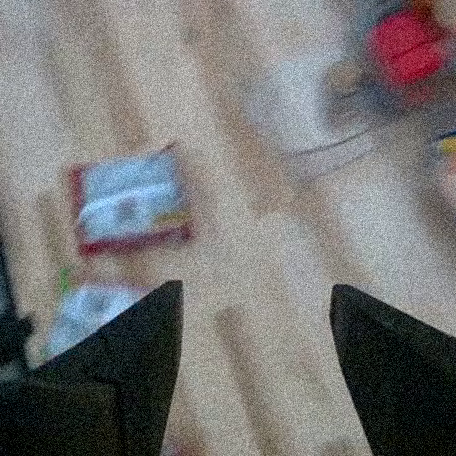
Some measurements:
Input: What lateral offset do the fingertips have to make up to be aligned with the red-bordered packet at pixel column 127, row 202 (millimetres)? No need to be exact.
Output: left 116
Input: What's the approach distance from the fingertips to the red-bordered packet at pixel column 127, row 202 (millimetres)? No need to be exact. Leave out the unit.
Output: 345
